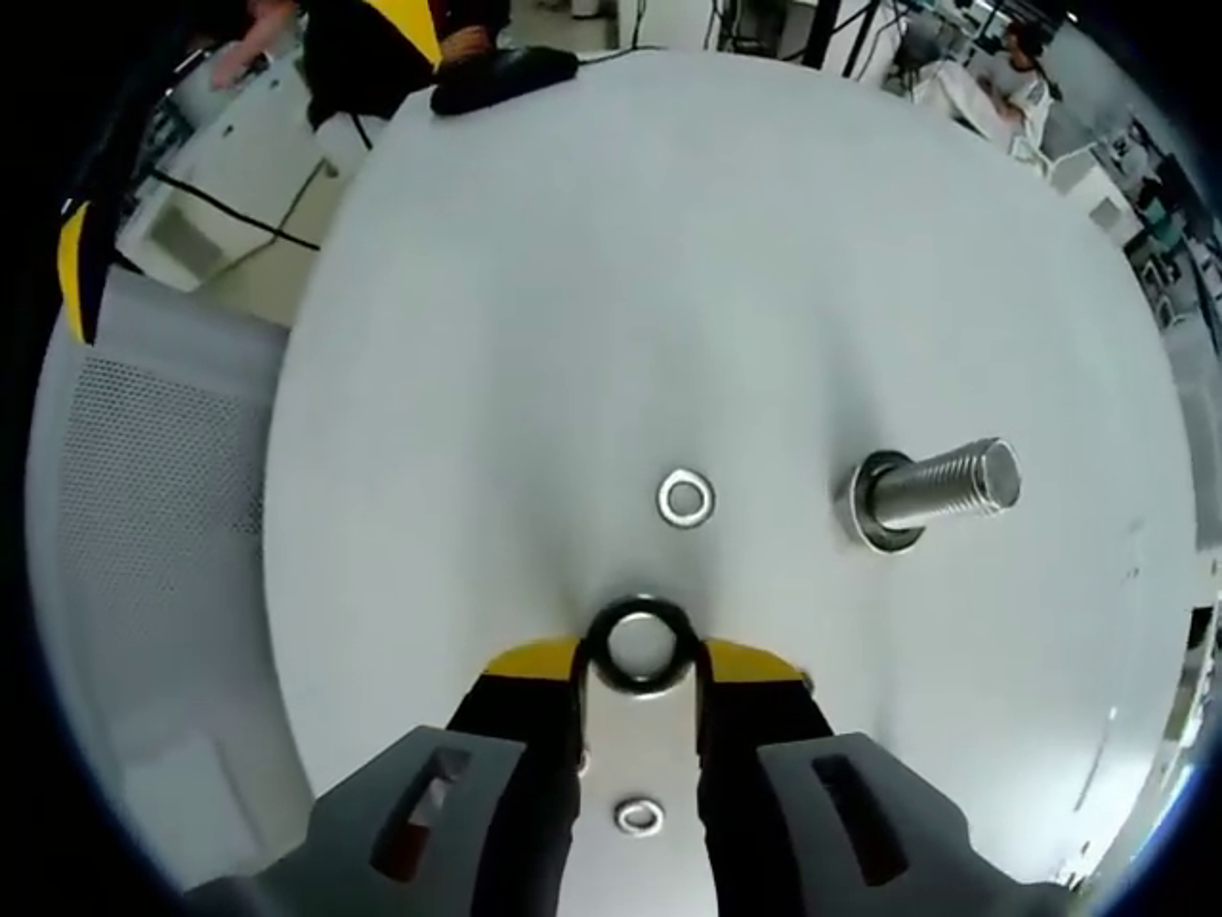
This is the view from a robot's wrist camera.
If the small washer at pixel 680,478 rolls and bumps the large bolt at pixel 898,495, does the large bolt at pixel 898,495 get pushed right or left as the camera sees it?
right
If the large bolt at pixel 898,495 were slid sideways to the nearer side edge of the photo, which edge would it reach, left or right?
right
